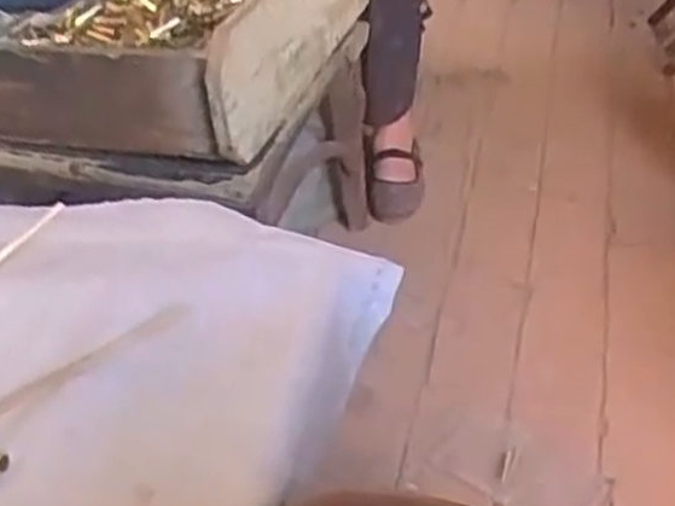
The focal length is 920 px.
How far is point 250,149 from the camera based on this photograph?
976 millimetres

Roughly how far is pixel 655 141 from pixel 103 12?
1.121m

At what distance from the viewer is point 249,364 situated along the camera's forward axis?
1.656 feet

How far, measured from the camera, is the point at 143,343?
1.674 ft

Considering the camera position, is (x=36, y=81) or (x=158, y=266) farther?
(x=36, y=81)

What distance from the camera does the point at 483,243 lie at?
1476 millimetres

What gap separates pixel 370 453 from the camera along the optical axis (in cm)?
113.7

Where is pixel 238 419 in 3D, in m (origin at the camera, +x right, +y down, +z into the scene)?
(-0.052, 0.087, 0.475)

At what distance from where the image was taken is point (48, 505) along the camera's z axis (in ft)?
1.431

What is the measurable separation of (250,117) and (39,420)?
0.528 metres

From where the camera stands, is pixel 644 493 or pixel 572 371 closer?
pixel 644 493

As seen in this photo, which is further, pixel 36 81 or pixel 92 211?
pixel 36 81

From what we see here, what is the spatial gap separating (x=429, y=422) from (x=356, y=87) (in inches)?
19.52

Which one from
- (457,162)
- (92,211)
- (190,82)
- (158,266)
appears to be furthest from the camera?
(457,162)

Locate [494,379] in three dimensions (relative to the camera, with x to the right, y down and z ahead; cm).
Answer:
(21.5, 17.5, 127.2)

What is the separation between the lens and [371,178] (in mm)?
1587

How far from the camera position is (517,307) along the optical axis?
138.6 centimetres

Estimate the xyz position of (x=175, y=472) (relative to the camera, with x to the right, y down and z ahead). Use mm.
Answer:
(-79, 108, 443)

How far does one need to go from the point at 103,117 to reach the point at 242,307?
1.640 ft

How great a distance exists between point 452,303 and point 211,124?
1.916 feet

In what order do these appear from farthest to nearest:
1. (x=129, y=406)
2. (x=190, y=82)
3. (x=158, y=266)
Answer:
(x=190, y=82)
(x=158, y=266)
(x=129, y=406)

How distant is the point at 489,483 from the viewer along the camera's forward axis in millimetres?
1129

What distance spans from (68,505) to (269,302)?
16.9 cm
